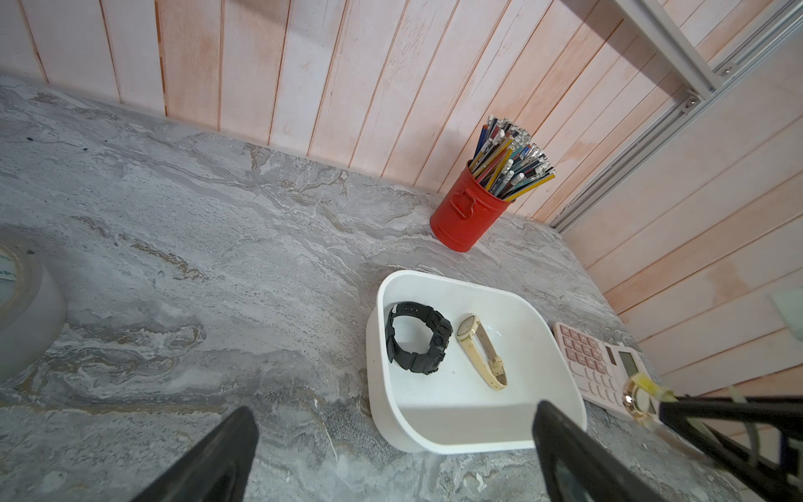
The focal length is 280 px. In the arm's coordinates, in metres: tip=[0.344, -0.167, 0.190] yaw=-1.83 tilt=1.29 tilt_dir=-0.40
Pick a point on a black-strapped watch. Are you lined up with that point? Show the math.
Black-strapped watch: at (422, 363)
Where the gripper would land, going straight down: (294, 493)
Offset right in the picture ≈ 0.099 m
Offset up in the picture ≈ 0.102 m
Picture right, in the arm's axes = (cos(yaw), sin(yaw)) = (cos(-1.83), sin(-1.83)) = (-0.256, -0.967)
Picture up, in the arm's axes = (-sin(yaw), cos(yaw)) = (0.967, -0.256)
Move = offset right · picture right + offset up · picture up = 0.099 · (-0.256, -0.967) + 0.102 · (0.967, -0.256) = (0.073, -0.122) m
Goal = tip + move = (0.344, -0.167) + (0.073, -0.122) = (0.417, -0.289) m
Distance to move = √(0.073² + (-0.122)²) = 0.142 m
Lined up (within 0.02 m)? 0.142 ≥ 0.02, so no
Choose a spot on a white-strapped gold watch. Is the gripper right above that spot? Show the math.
White-strapped gold watch: at (492, 372)
Where the gripper would land, going straight down: (294, 493)
Offset right in the picture ≈ 0.209 m
Offset up in the picture ≈ 0.121 m
Picture right, in the arm's axes = (cos(yaw), sin(yaw)) = (cos(-1.83), sin(-1.83)) = (-0.256, -0.967)
Picture up, in the arm's axes = (-sin(yaw), cos(yaw)) = (0.967, -0.256)
Move = offset right · picture right + offset up · picture up = 0.209 · (-0.256, -0.967) + 0.121 · (0.967, -0.256) = (0.064, -0.233) m
Goal = tip + move = (0.344, -0.167) + (0.064, -0.233) = (0.408, -0.400) m
Distance to move = √(0.064² + (-0.233)²) = 0.242 m
Lined up (within 0.02 m)? 0.242 ≥ 0.02, so no
